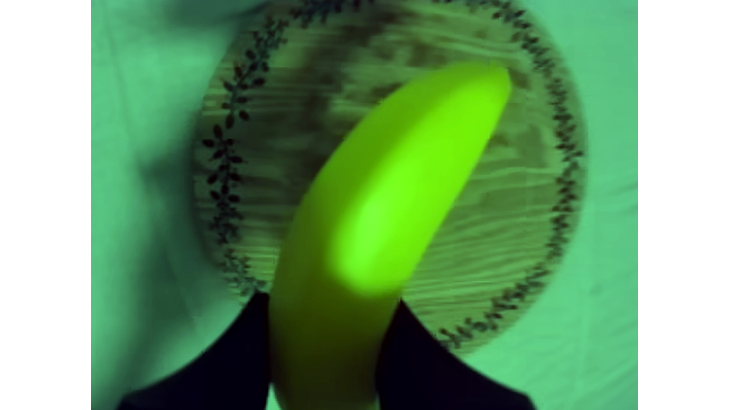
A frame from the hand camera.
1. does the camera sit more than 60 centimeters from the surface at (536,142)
No.
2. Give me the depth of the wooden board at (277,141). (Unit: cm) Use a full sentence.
Measured from the camera, the wooden board at (277,141) is 27.6 centimeters away.
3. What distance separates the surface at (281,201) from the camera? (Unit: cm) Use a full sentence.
The distance between the camera and the surface at (281,201) comes out to 28.4 centimeters.
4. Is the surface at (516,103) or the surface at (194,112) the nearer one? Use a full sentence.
In the depth comparison of the surface at (516,103) and the surface at (194,112), the closer one is the surface at (194,112).
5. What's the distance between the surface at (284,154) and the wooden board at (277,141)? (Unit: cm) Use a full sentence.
The surface at (284,154) and the wooden board at (277,141) sit about 1.0 centimeters from each other.
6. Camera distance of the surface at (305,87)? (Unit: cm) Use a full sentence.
The z-distance from the camera to the surface at (305,87) is 27.5 centimeters.
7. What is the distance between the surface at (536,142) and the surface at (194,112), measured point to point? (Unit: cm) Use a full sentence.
Going straight from the surface at (536,142) to the surface at (194,112) covers 25.4 centimeters.
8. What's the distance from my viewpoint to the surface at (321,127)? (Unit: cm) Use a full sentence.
The surface at (321,127) has a depth from the camera of 28.4 centimeters.
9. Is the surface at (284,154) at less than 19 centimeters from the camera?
No.
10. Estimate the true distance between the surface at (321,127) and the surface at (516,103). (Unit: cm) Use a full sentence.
The straight-line distance between the surface at (321,127) and the surface at (516,103) is 15.2 centimeters.
